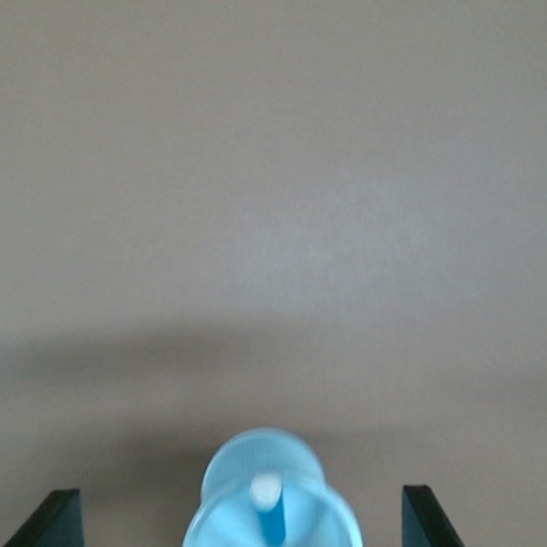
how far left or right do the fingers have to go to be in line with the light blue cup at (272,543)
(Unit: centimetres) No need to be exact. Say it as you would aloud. One centimetre right.
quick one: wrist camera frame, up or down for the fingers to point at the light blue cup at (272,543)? Down.
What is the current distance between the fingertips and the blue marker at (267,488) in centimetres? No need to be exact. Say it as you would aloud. Ten centimetres.
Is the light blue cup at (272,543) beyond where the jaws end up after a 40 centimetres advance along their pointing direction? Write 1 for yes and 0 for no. 0
